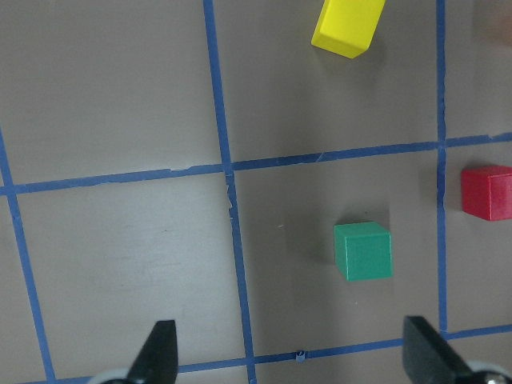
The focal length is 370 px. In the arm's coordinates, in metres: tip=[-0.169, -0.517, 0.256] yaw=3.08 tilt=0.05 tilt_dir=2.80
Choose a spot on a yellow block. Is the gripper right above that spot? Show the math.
Yellow block: at (347, 22)
Spot straight below the gripper: (259, 214)
Error right in the image ≈ 0.084 m
Error up in the image ≈ 0.190 m
Image right, in the arm's axes = (cos(yaw), sin(yaw)) = (cos(3.08), sin(3.08)) = (-0.998, 0.062)
Image up, in the arm's axes = (-sin(yaw), cos(yaw)) = (-0.062, -0.998)
Move = error right * image right + error up * image up = 0.084 * (-0.998, 0.062) + 0.190 * (-0.062, -0.998) = (-0.096, -0.184) m
Target = tip + move = (-0.169, -0.517) + (-0.096, -0.184) = (-0.265, -0.701) m
Distance to move = sqrt((-0.096)^2 + (-0.184)^2) = 0.208 m
Lined up (within 0.02 m)? 0.208 >= 0.02, so no
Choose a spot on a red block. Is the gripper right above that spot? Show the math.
Red block: at (486, 184)
Spot straight below the gripper: (259, 214)
Error right in the image ≈ 0.233 m
Error up in the image ≈ 0.032 m
Image right, in the arm's axes = (cos(yaw), sin(yaw)) = (cos(3.08), sin(3.08)) = (-0.998, 0.062)
Image up, in the arm's axes = (-sin(yaw), cos(yaw)) = (-0.062, -0.998)
Move = error right * image right + error up * image up = 0.233 * (-0.998, 0.062) + 0.032 * (-0.062, -0.998) = (-0.235, -0.017) m
Target = tip + move = (-0.169, -0.517) + (-0.235, -0.017) = (-0.404, -0.534) m
Distance to move = sqrt((-0.235)^2 + (-0.017)^2) = 0.236 m
Lined up (within 0.02 m)? 0.236 >= 0.02, so no
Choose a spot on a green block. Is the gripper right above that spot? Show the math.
Green block: at (362, 243)
Spot straight below the gripper: (259, 214)
Error right in the image ≈ 0.103 m
Error up in the image ≈ -0.025 m
Image right, in the arm's axes = (cos(yaw), sin(yaw)) = (cos(3.08), sin(3.08)) = (-0.998, 0.062)
Image up, in the arm's axes = (-sin(yaw), cos(yaw)) = (-0.062, -0.998)
Move = error right * image right + error up * image up = 0.103 * (-0.998, 0.062) + (-0.025) * (-0.062, -0.998) = (-0.101, 0.031) m
Target = tip + move = (-0.169, -0.517) + (-0.101, 0.031) = (-0.270, -0.486) m
Distance to move = sqrt((-0.101)^2 + 0.031^2) = 0.106 m
Lined up (within 0.02 m)? 0.106 >= 0.02, so no
